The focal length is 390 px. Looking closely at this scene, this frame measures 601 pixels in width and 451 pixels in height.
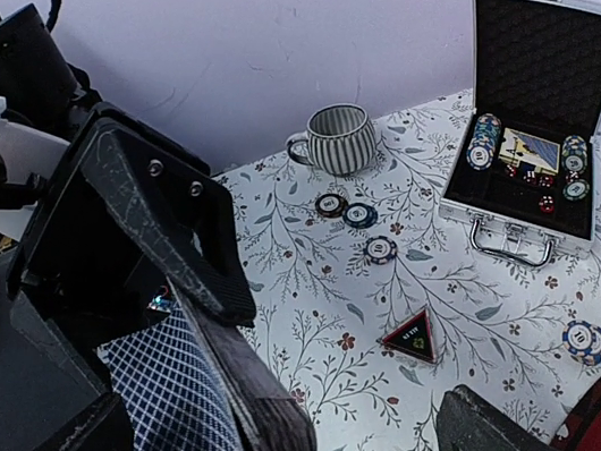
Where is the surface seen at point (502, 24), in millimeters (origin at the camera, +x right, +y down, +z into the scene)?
(267, -259, 411)

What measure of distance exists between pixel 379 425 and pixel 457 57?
0.662m

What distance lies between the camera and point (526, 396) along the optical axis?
313 millimetres

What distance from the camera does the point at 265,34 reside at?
1.808 feet

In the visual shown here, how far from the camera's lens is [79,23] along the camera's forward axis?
1.459 feet

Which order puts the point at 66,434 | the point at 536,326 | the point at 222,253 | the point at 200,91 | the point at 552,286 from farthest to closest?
the point at 200,91, the point at 552,286, the point at 536,326, the point at 222,253, the point at 66,434

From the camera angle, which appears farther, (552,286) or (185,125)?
(185,125)

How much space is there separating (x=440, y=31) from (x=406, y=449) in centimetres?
66.5

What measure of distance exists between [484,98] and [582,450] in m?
0.487

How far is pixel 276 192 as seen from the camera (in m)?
0.571

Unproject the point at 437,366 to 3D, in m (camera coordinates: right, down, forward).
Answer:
(0.139, 0.143, 0.359)

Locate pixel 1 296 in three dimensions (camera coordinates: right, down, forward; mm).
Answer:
(-540, 133, 548)

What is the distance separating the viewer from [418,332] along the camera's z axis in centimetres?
38.3

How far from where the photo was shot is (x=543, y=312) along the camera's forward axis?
1.191ft

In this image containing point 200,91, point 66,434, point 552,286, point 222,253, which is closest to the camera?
point 66,434

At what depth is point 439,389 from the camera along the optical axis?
343 mm

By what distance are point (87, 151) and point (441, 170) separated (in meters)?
0.499

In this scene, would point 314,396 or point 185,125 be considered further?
point 185,125

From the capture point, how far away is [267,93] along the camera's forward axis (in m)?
0.623

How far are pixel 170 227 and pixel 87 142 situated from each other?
0.050 meters

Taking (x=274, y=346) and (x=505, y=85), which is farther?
(x=505, y=85)

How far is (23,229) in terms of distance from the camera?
0.140m

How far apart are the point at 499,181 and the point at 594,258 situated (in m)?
0.167
